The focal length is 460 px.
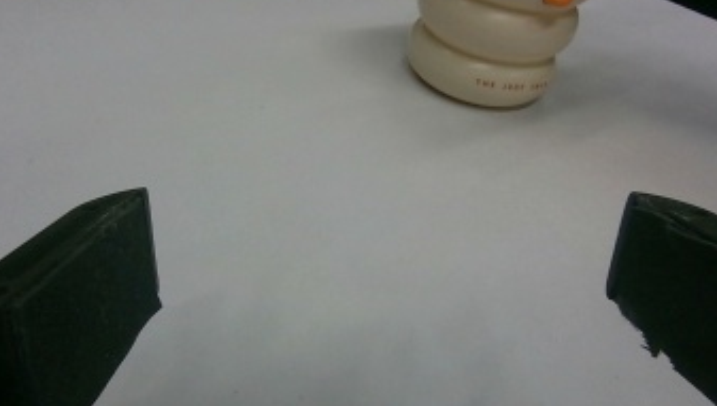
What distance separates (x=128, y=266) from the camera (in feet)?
0.255

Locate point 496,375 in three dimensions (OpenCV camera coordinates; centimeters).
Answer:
(5.1, 6.3, 17.4)

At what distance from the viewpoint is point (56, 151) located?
214 millimetres

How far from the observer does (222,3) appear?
1.187 feet

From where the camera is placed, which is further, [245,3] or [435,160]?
[245,3]

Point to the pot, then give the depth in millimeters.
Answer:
(498,24), 266 millimeters

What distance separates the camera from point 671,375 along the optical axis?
0.187m

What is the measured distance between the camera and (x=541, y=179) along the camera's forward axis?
0.264 meters

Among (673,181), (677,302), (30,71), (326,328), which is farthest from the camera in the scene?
(673,181)

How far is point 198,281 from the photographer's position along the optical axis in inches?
7.04

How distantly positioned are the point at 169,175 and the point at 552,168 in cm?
21.1

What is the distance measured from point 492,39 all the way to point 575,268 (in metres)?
0.139

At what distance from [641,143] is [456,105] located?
0.124m

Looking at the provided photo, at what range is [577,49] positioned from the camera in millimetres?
409

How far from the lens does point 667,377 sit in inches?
7.32

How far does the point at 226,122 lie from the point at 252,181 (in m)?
0.050

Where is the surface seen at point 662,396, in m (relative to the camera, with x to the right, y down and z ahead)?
(0.114, 0.073, 0.180)

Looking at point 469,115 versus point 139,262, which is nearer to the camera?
point 139,262
